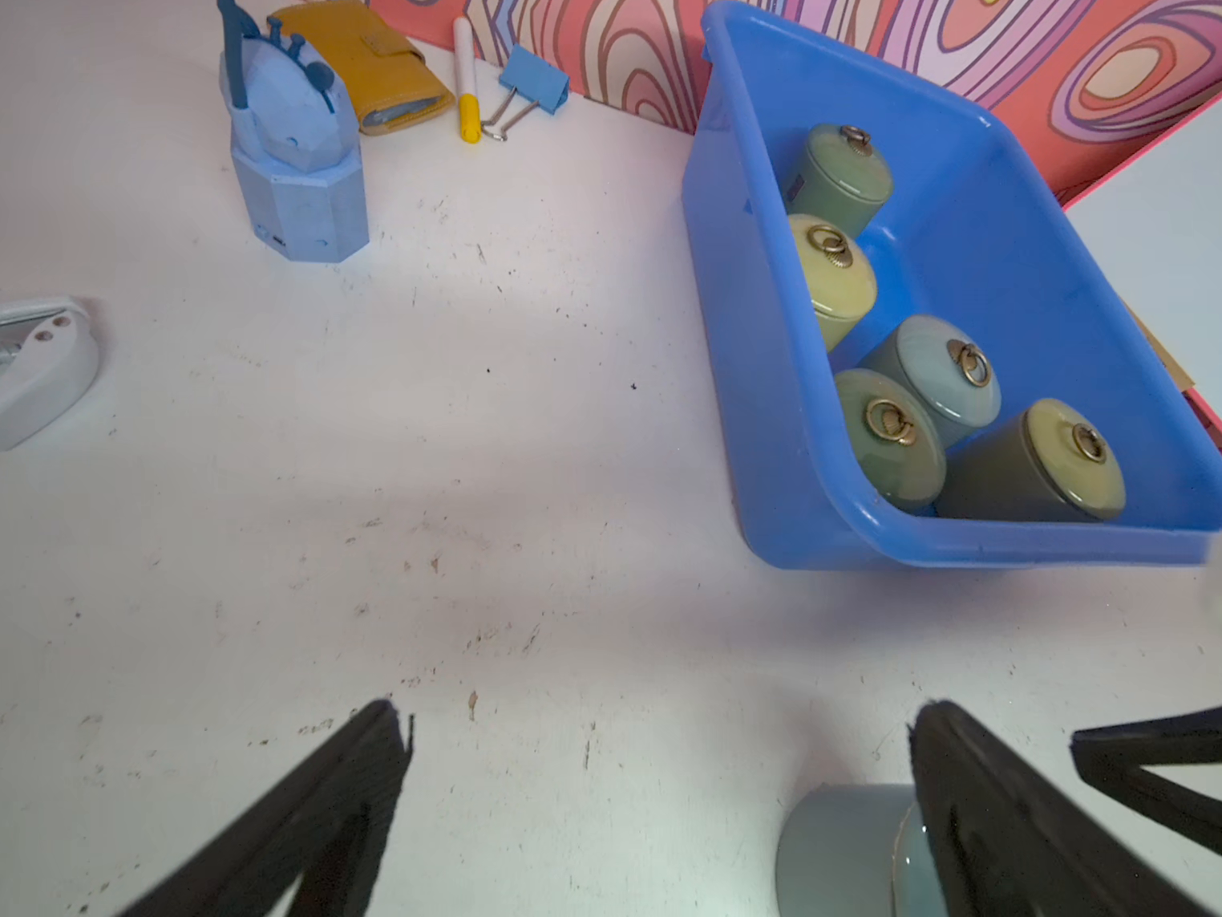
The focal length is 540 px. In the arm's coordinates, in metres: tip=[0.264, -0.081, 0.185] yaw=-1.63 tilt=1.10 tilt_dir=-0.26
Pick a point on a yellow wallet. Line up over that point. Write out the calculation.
Yellow wallet: at (400, 96)
Spot straight below the gripper: (511, 780)
Gap right in the picture ≈ -0.135 m
Gap up in the picture ≈ 0.377 m
Picture right, in the arm's axes = (cos(yaw), sin(yaw)) = (cos(-1.63), sin(-1.63)) = (-0.059, -0.998)
Picture up, in the arm's axes = (-sin(yaw), cos(yaw)) = (0.998, -0.059)
Move = gap right × picture right + gap up × picture up = -0.135 × (-0.059, -0.998) + 0.377 × (0.998, -0.059) = (0.384, 0.112) m
Target = tip + move = (0.264, -0.081) + (0.384, 0.112) = (0.648, 0.031) m
Distance to move = √(0.384² + 0.112²) = 0.400 m
Already lined up (within 0.02 m)? 0.400 ≥ 0.02, so no
